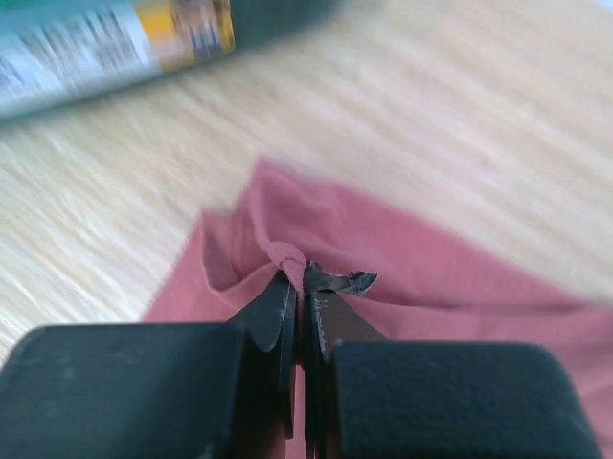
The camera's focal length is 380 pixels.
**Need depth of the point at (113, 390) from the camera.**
0.031 meters

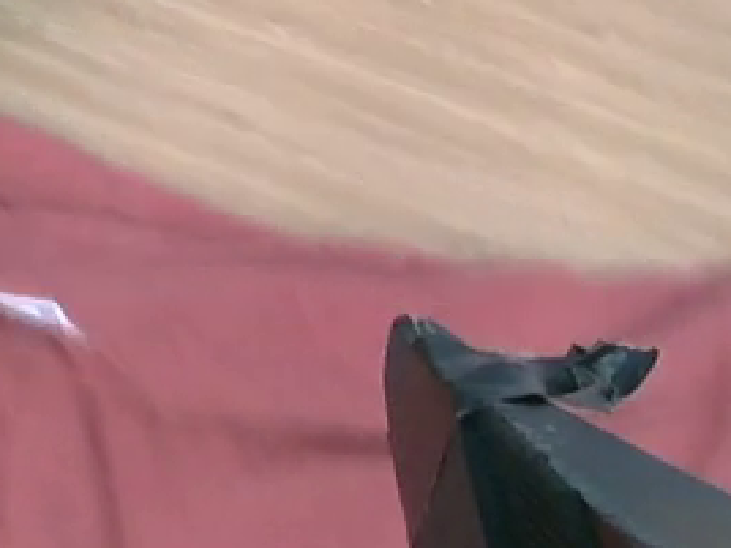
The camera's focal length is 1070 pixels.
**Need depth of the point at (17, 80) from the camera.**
0.415 meters

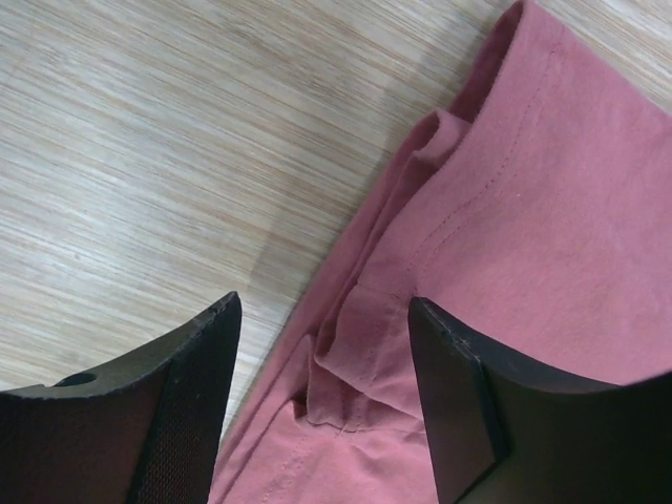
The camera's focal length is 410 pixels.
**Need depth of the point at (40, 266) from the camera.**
0.151 meters

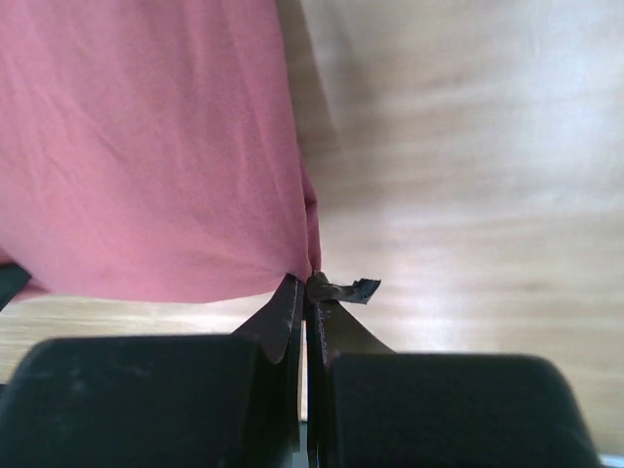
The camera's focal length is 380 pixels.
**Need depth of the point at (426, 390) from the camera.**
0.031 meters

